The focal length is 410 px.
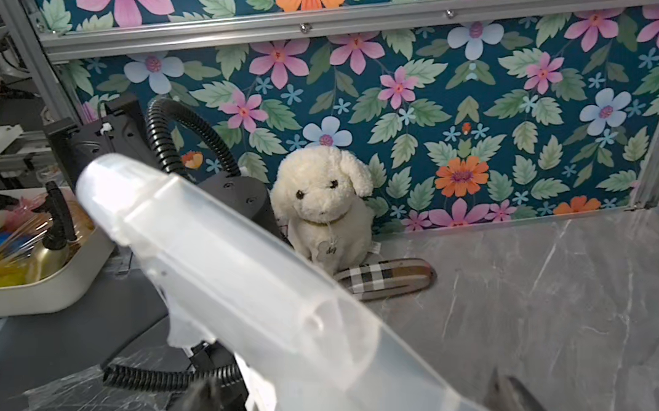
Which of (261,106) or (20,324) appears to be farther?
(20,324)

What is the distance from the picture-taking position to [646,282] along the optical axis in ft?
2.198

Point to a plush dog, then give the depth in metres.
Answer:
(324, 195), 0.620 metres

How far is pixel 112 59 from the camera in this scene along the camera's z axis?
611 millimetres

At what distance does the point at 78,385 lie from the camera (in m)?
0.636

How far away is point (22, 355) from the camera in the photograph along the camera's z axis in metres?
0.684

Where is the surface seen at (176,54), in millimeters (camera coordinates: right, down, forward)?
(-227, -213, 611)

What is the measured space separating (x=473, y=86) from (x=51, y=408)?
0.771 metres

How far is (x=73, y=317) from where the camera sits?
0.726 meters

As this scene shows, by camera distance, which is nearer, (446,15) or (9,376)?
(446,15)

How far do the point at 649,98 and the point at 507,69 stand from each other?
0.900ft

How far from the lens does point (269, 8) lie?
0.573 metres

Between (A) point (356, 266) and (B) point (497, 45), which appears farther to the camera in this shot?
(A) point (356, 266)

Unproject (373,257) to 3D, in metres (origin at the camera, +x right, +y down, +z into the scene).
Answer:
(0.081, 0.084, 0.750)

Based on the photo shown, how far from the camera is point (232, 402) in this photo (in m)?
0.245

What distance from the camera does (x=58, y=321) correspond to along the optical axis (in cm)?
72.4

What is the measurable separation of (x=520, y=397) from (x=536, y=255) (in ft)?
2.423

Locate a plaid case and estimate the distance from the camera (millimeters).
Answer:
(386, 275), 695 millimeters

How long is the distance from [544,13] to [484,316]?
0.437 m
